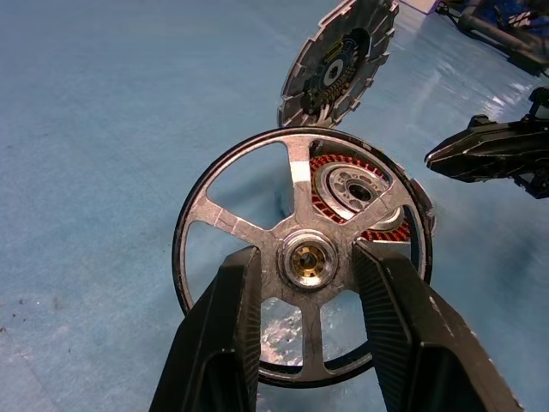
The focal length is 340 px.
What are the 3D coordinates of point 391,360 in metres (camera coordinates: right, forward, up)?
(0.024, 0.070, -0.031)

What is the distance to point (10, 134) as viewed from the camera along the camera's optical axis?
18.0 centimetres

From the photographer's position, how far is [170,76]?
27.1 cm

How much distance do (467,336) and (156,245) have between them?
136mm

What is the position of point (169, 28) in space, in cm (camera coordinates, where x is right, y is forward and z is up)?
(-10.6, 33.6, 18.2)

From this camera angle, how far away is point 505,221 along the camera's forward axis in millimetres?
290

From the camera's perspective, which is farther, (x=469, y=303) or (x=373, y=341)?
(x=469, y=303)

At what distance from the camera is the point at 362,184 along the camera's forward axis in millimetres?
201

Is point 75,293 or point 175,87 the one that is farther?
point 175,87

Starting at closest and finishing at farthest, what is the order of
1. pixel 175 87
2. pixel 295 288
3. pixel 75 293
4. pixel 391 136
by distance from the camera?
pixel 295 288
pixel 75 293
pixel 175 87
pixel 391 136

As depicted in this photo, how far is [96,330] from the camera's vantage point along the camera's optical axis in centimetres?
13.0

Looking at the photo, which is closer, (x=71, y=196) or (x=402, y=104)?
(x=71, y=196)

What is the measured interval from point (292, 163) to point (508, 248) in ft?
0.81

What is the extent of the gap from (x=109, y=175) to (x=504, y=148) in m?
0.21

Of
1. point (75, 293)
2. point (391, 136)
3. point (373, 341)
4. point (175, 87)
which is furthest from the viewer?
point (391, 136)

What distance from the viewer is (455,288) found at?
21.5 cm

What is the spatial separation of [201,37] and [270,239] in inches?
12.47

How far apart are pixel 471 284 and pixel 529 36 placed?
0.84 metres

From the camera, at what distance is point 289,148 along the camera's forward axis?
10.3 centimetres

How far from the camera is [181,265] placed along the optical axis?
0.11 meters

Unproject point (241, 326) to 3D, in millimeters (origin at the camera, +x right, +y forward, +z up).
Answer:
(-7, 67, -23)

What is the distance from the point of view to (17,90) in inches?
8.13

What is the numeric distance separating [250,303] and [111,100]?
20.5 centimetres
